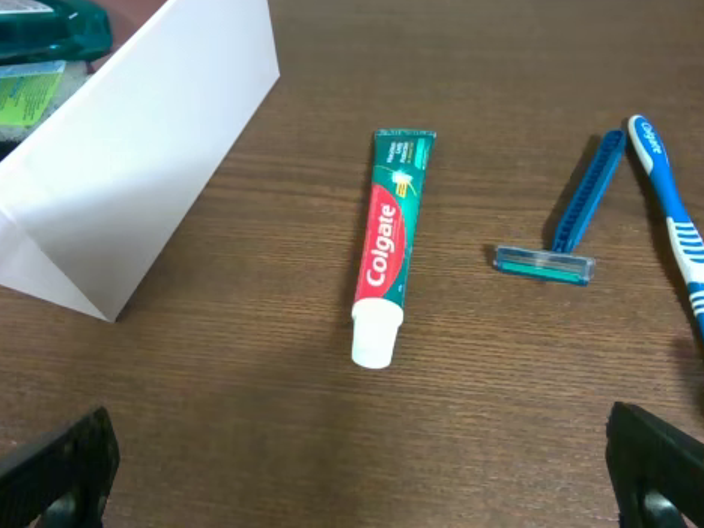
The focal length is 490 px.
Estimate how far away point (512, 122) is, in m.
0.288
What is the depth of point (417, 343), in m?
0.210
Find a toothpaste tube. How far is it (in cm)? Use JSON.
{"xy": [402, 145], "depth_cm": 26.0}
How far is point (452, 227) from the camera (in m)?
0.245
